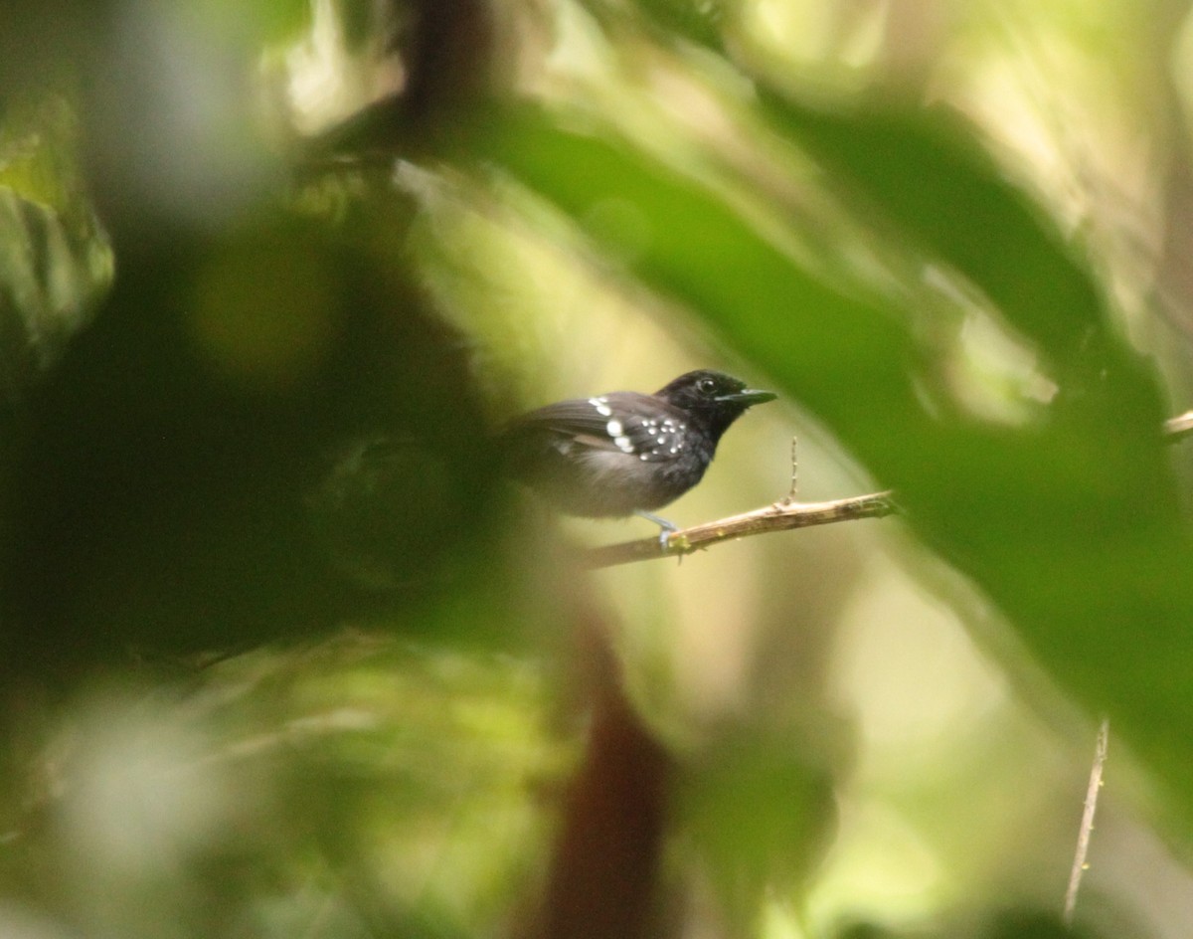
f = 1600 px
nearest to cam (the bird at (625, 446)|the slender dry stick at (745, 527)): The slender dry stick.
